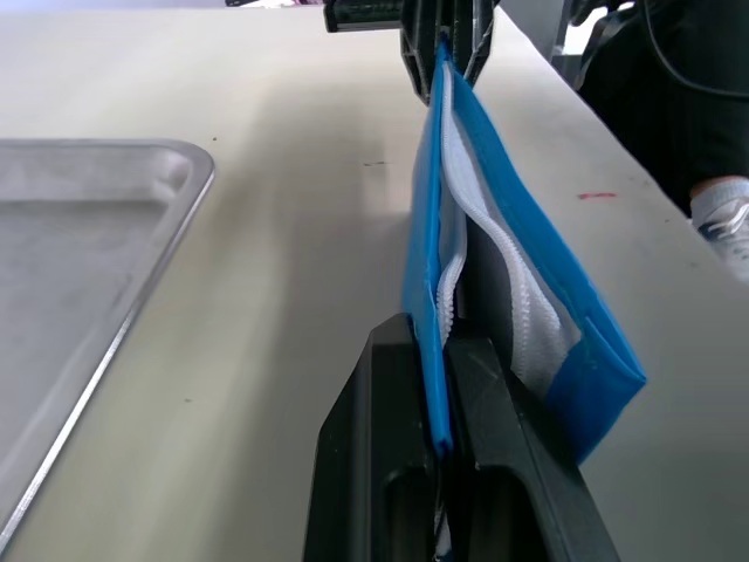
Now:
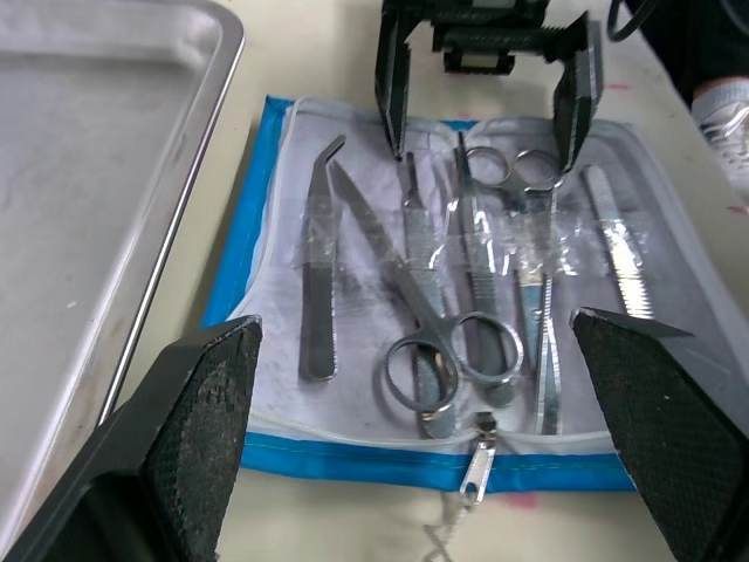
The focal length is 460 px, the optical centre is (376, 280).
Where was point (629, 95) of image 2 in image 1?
[616, 202]
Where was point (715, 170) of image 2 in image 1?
[728, 275]
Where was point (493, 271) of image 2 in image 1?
hidden
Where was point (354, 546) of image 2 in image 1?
out of view
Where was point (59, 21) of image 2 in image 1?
[44, 171]
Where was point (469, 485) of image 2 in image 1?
out of view
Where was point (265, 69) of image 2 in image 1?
[236, 202]
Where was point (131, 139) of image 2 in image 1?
[88, 280]
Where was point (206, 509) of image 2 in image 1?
on the gripper
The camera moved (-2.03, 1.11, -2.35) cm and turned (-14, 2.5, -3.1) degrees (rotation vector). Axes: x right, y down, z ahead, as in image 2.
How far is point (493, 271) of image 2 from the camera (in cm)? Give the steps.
Same point in image 1: hidden, so can't triangulate
Depth ≈ 16.9 cm
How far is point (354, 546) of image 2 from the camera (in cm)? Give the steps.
Same point in image 1: out of view, so can't triangulate
Depth ≈ 12.2 cm
